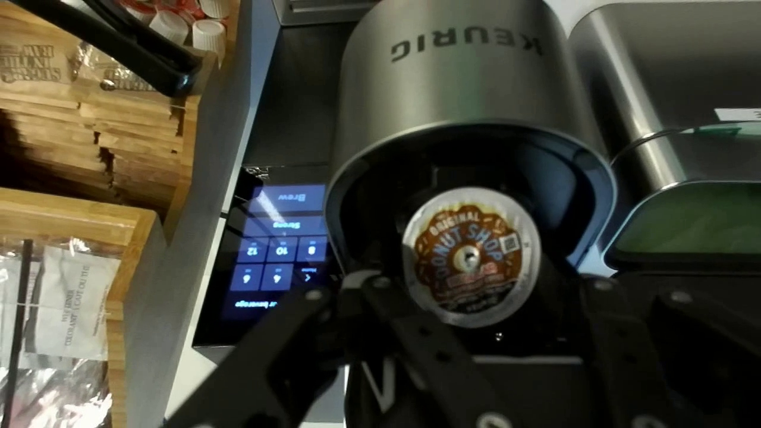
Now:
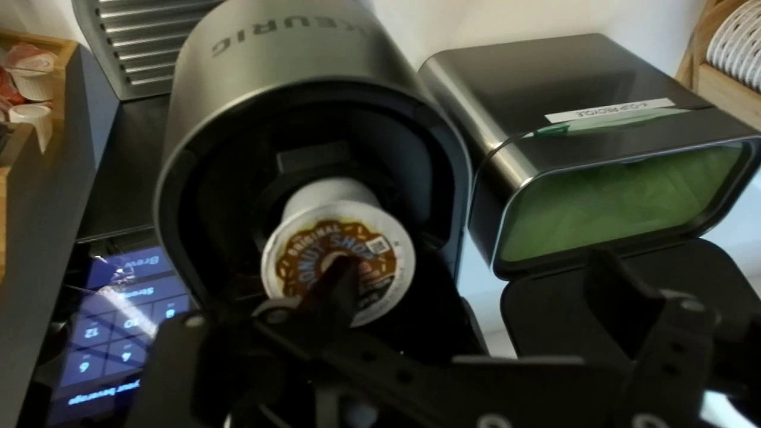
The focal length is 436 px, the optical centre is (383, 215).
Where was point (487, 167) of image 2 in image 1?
[628, 156]
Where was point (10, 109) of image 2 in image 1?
[194, 24]
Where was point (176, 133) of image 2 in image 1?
[354, 139]
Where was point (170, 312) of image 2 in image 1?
[311, 249]
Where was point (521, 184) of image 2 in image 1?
[662, 187]
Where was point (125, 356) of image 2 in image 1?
[276, 278]
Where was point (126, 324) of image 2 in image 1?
[277, 251]
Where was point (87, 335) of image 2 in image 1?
[248, 252]
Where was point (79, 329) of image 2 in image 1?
[243, 246]
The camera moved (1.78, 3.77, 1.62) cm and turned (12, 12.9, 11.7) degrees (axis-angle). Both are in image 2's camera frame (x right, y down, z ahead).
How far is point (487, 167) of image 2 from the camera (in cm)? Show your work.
Same point in image 1: (628, 156)
Lens distortion: small
Without the rotation = (628, 156) rotated by (-12, -12.9, -11.7) degrees = (503, 215)
Shift in y = 215 - 167 = 48 px
Pixels from centre = 215 - 215 = 0 px
Depth = (focal length * move down - pixels from centre * move ahead) / shift = (436 * 3.77 - 0 * 1.62) / 48 = (1643.72 - 0) / 48 = 1643.72 / 48 = 34.2 cm
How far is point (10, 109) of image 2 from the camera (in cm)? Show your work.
Same point in image 1: (194, 24)
Lens distortion: small
Without the rotation = (194, 24) rotated by (-12, -12.9, -11.7) degrees = (49, 161)
Shift in y = 161 - 109 = 52 px
Pixels from centre = 161 - 215 = -54 px
Depth = (focal length * move down - pixels from centre * move ahead) / shift = (436 * 3.77 - (-54) * 1.62) / 52 = (1643.72 - (-87.48)) / 52 = 1731.2 / 52 = 33.3 cm
